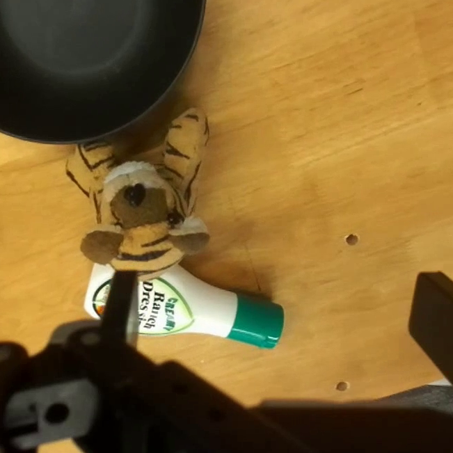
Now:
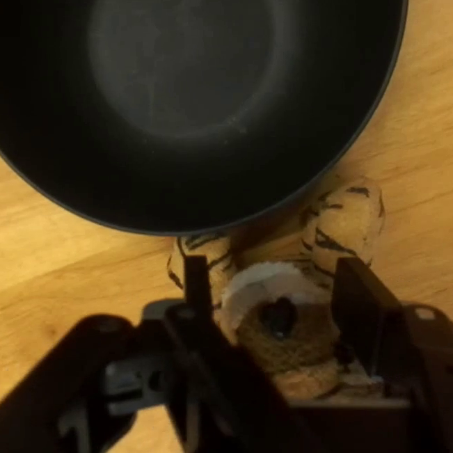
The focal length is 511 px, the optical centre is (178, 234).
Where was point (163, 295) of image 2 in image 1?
[65, 192]
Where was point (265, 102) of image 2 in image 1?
[133, 50]
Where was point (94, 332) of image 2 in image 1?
on the gripper
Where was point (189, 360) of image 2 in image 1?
on the gripper
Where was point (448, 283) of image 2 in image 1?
[262, 183]
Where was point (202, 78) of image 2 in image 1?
[87, 29]
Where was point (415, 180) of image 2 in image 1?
[239, 110]
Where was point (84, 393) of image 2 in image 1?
on the gripper
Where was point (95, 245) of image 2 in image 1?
[12, 154]
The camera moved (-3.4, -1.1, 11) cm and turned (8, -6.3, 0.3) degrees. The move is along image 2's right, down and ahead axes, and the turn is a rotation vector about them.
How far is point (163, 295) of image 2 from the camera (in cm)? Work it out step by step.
Same point in image 1: (65, 192)
Lens distortion: small
With the camera's turn undone = (65, 192) rotated by (-8, 6.3, -0.3) degrees = (123, 264)
Shift in x = 123 - 163 = -40 px
Pixels from centre = 123 - 178 = -55 px
Depth = (focal length * move right - pixels from centre * move ahead) / shift = (511 * (-3.4) - (-55) * 11) / (-40) = (-1737.4 - (-605)) / (-40) = -1132.4 / (-40) = 28.3 cm
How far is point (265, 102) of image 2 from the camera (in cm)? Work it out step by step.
Same point in image 1: (133, 50)
Lens distortion: small
With the camera's turn undone = (133, 50) rotated by (-8, 6.3, -0.3) degrees = (189, 128)
Shift in x = 189 - 265 = -76 px
Pixels from centre = 189 - 178 = 11 px
Depth = (focal length * move right - pixels from centre * move ahead) / shift = (511 * (-3.4) - 11 * 11) / (-76) = (-1737.4 - 121) / (-76) = -1858.4 / (-76) = 24.5 cm
